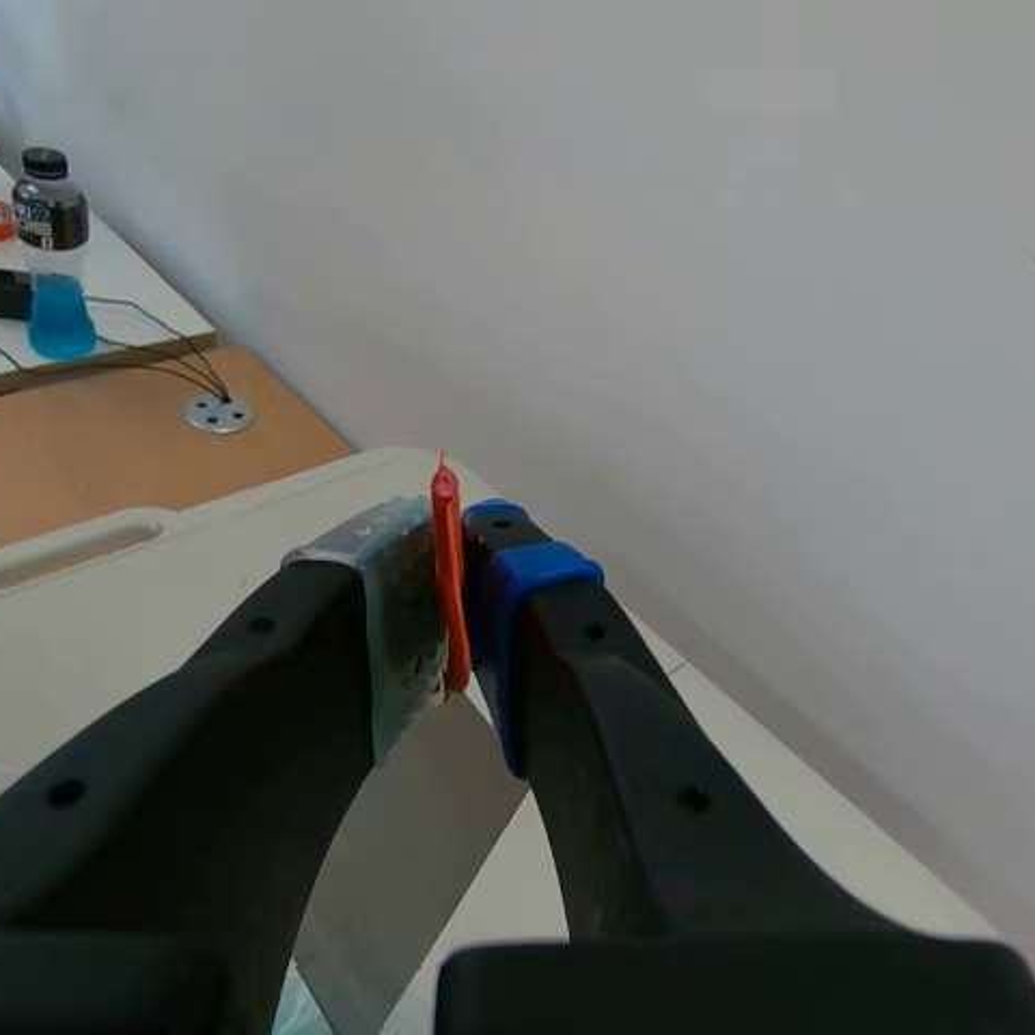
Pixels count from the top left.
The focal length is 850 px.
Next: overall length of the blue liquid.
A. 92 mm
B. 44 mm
A

